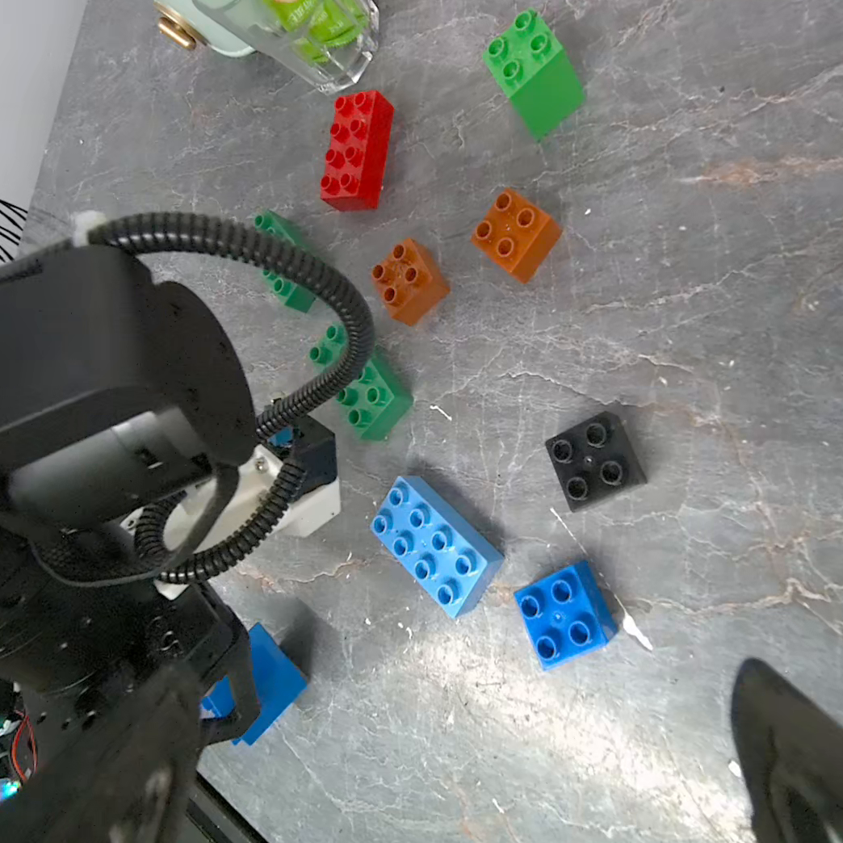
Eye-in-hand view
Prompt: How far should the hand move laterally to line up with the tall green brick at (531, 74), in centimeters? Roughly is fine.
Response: Probably 3 cm to the right.

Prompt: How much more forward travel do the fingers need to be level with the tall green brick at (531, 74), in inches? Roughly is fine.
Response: I'd say 9 in.

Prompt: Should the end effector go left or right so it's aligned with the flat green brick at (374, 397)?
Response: For the flat green brick at (374, 397), it's left.

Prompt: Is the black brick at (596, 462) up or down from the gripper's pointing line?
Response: To aim directly at the black brick at (596, 462), the end effector must shift, in its own frame, down.

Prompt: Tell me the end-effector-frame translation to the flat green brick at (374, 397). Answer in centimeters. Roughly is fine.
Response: The fingertips will meet the flat green brick at (374, 397) after a gripper-frame move of 5 cm to the left, 5 cm down and 20 cm forward.

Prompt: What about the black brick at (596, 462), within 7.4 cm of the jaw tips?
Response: no

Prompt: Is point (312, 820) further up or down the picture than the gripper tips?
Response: In the picture, point (312, 820) appears further down.

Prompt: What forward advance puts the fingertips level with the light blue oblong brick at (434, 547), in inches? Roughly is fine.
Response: 5 in.

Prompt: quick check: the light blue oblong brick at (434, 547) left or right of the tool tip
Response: Should be left.

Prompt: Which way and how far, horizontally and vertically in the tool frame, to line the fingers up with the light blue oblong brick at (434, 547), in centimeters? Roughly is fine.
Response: It's 2 cm to the left and 10 cm down.

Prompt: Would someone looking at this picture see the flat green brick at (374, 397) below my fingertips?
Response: No.

